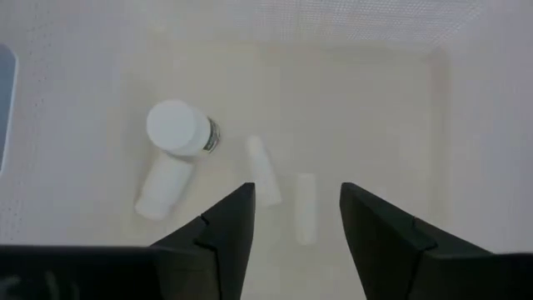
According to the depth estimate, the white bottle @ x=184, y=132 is 22.9 cm from the camera.
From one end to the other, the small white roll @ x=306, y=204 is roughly 8.0 cm.
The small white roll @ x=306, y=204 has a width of 2.5 cm.
